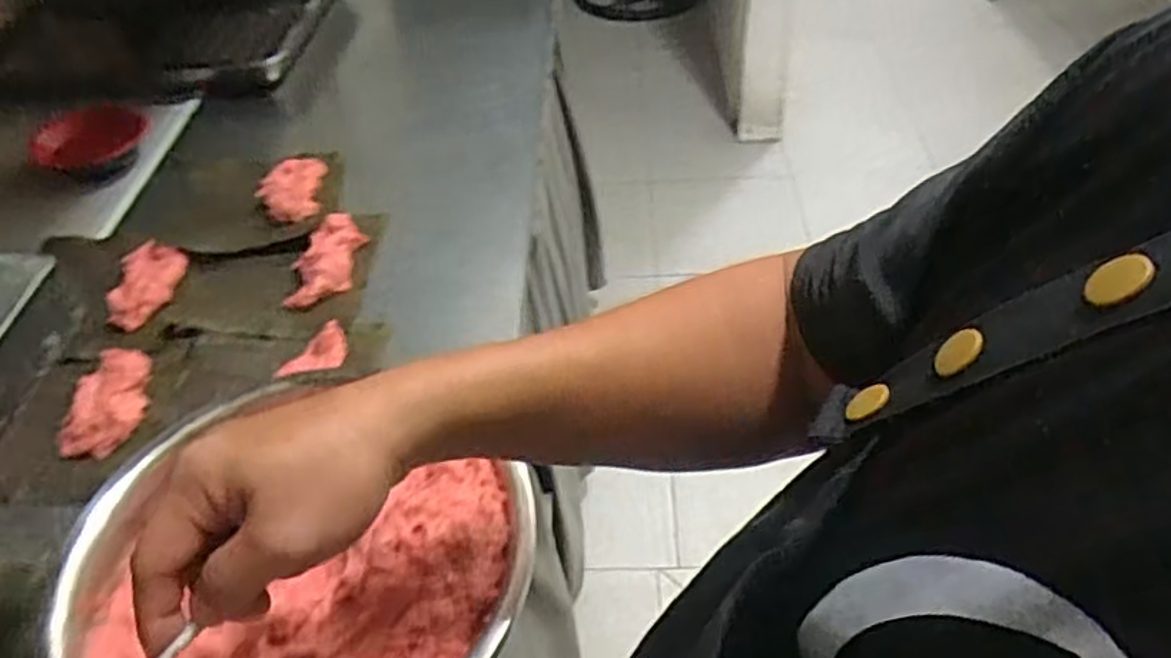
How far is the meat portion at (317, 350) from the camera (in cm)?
77.4
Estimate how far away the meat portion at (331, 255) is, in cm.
87.3
